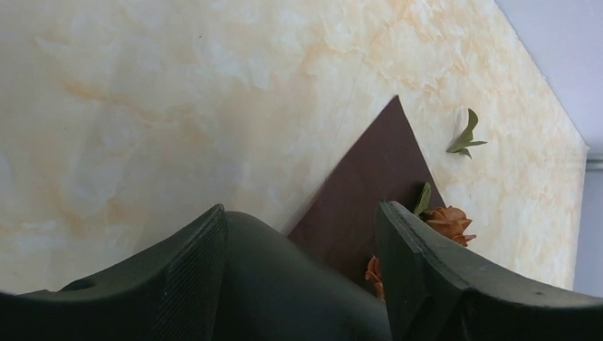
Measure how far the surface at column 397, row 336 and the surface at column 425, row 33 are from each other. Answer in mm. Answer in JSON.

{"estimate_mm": 320}

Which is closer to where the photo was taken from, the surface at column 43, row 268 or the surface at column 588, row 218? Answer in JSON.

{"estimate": "surface at column 43, row 268"}

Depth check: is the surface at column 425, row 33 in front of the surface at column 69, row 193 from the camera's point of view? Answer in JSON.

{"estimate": false}

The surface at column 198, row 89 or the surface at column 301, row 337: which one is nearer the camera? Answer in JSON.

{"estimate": "surface at column 301, row 337"}

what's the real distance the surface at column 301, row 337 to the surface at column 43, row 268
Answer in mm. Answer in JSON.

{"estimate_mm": 117}

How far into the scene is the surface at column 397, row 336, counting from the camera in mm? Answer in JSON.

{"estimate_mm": 119}

